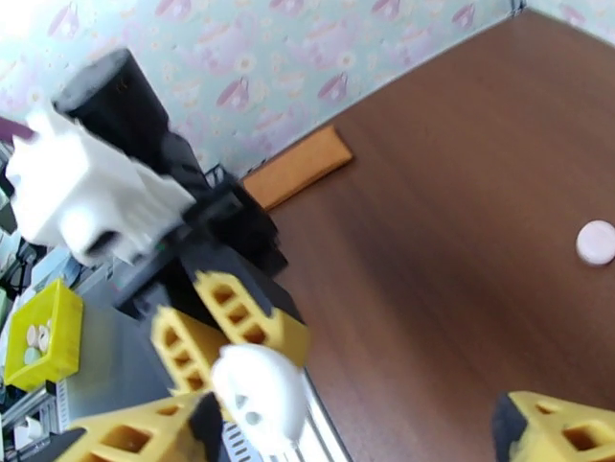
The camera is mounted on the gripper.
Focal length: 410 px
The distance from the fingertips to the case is 2.6 inches.
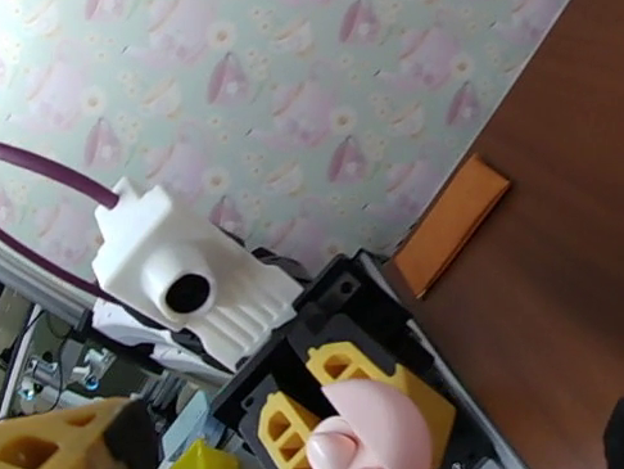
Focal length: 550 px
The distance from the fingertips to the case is 2.3 inches.
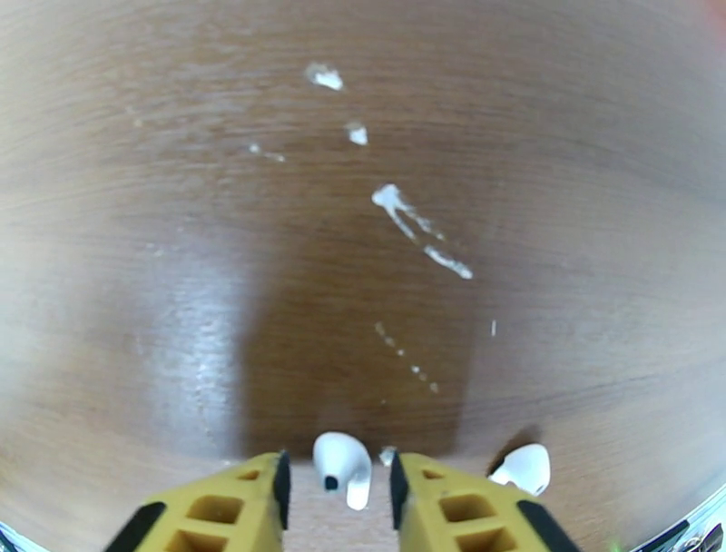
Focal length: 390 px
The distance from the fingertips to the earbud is 0.2 inches.
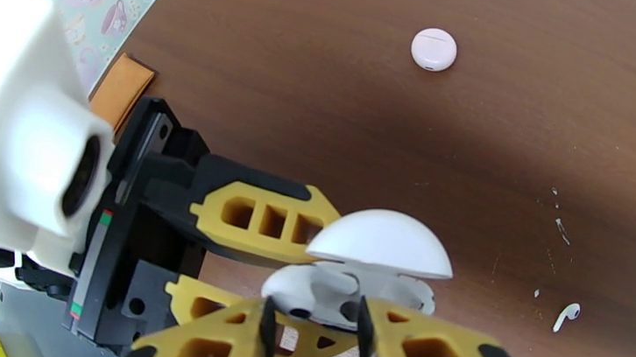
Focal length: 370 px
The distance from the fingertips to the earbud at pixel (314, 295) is 0.5 inches.
